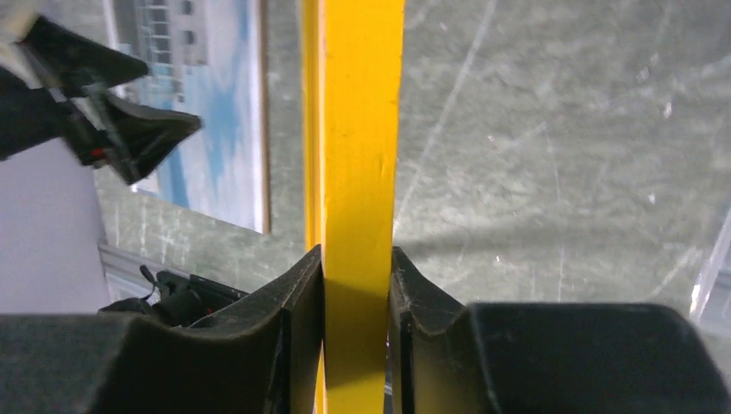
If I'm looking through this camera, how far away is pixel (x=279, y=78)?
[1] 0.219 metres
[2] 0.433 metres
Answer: [2]
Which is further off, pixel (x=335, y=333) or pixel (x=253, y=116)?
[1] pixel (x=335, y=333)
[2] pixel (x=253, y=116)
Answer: [2]
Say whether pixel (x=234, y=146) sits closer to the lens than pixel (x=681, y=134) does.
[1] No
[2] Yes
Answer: [1]
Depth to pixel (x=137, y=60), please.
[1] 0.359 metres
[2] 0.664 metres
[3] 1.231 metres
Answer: [1]
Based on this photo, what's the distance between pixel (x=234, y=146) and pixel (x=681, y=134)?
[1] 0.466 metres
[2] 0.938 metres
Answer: [1]
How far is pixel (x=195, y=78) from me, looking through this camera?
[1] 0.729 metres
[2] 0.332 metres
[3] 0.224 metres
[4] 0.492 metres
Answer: [4]
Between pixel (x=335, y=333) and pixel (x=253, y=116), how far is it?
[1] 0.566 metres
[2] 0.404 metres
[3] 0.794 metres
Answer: [2]
